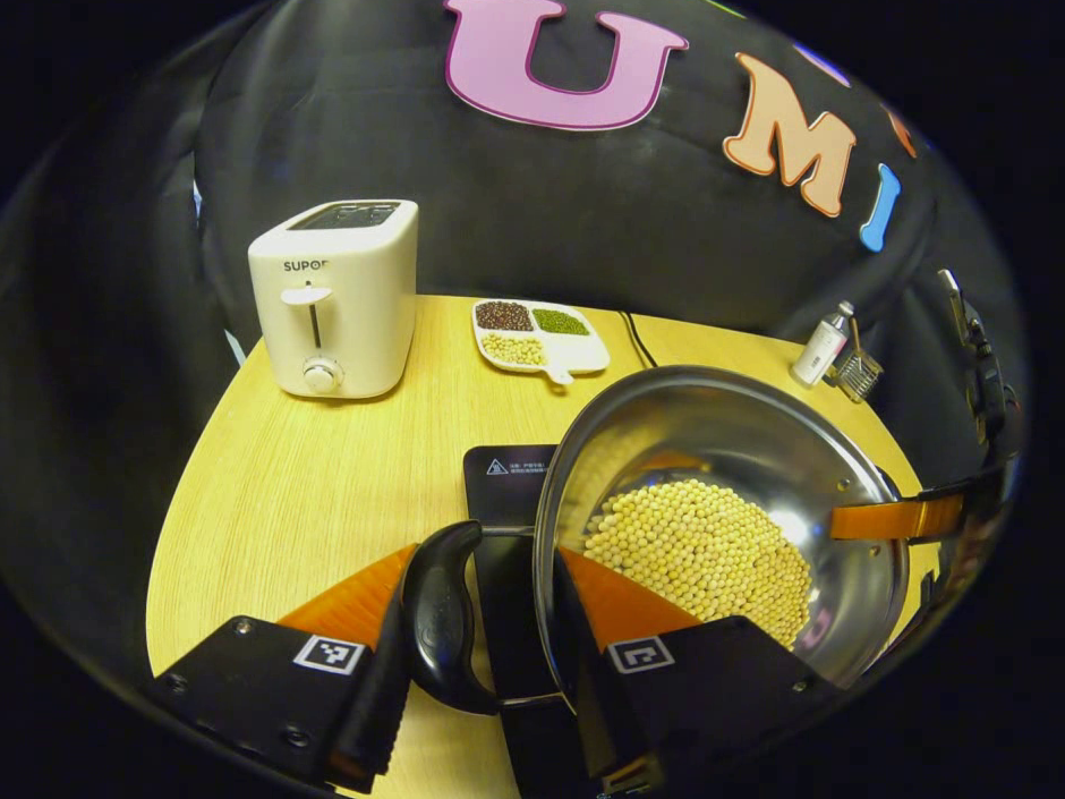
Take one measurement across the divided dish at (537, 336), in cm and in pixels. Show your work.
Real size ≈ 17.1 cm
Edges: (472, 321), (610, 359)
Size in the image = √((610 − 472)² + (359 − 321)²) = 143 px
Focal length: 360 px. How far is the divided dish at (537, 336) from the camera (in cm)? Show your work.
Depth = focal length × real size ÷ size in the image = 360 × 17.1 ÷ 143 = 43.0 cm
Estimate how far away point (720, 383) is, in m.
0.19
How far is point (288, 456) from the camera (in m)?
0.25
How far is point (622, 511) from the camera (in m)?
0.19
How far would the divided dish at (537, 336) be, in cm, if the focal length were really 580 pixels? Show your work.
Depth = focal length × real size ÷ size in the image = 580 × 17.1 ÷ 143 = 69.4 cm
